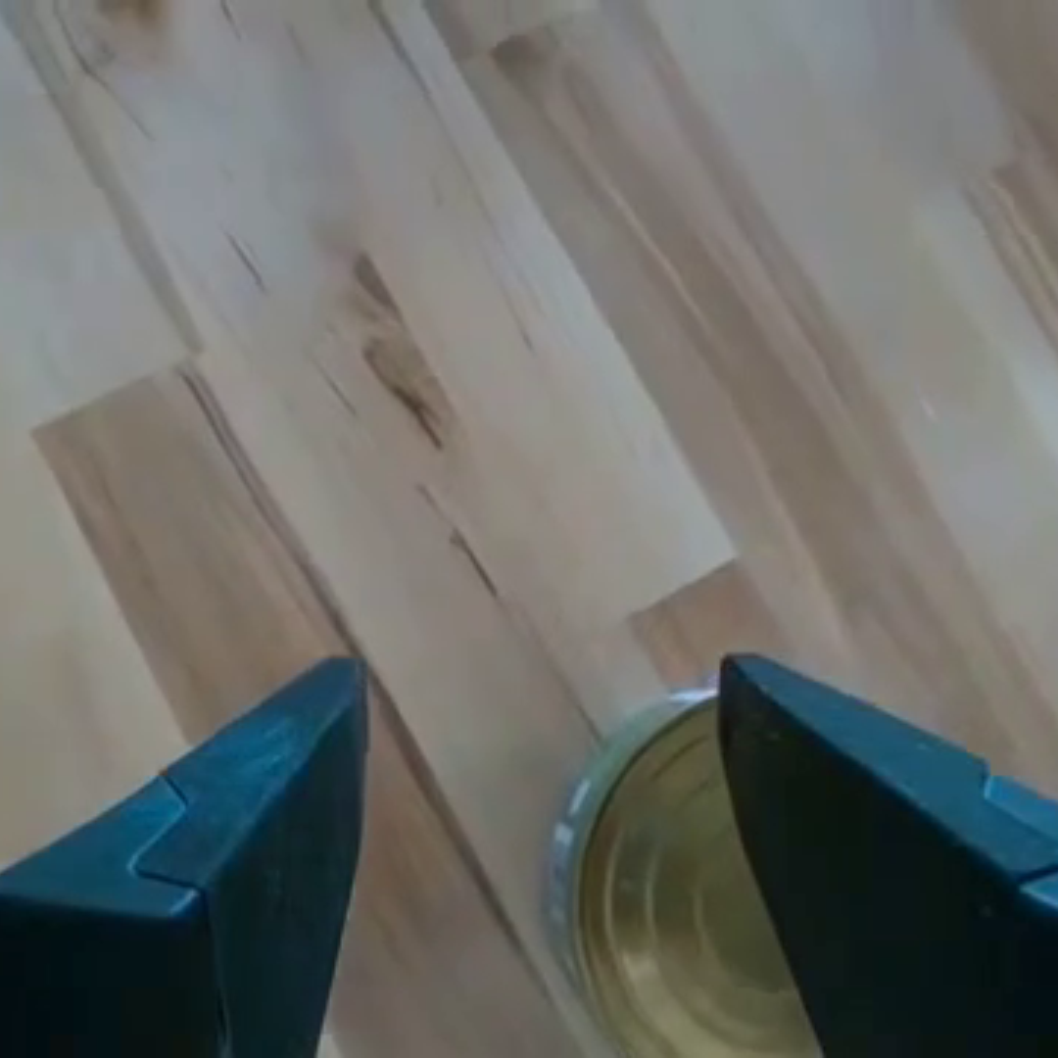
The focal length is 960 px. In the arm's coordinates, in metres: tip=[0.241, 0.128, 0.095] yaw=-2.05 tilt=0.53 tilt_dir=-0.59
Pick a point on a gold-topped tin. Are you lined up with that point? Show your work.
Gold-topped tin: at (668, 944)
Spot straight below the gripper: (485, 694)
Error right in the picture ≈ 0.032 m
Error up in the picture ≈ -0.046 m
Picture right, in the arm's axes = (cos(yaw), sin(yaw)) = (cos(-2.05), sin(-2.05)) = (-0.461, -0.887)
Picture up, in the arm's axes = (-sin(yaw), cos(yaw)) = (0.887, -0.461)
Move = error right × picture right + error up × picture up = 0.032 × (-0.461, -0.887) + (-0.046) × (0.887, -0.461) = (-0.056, -0.007) m
New position = tip + move = (0.241, 0.128) + (-0.056, -0.007) = (0.185, 0.121) m
Distance to move = √((-0.056)² + (-0.007)²) = 0.056 m
Lined up (within 0.02 m)? 0.056 ≥ 0.02, so no
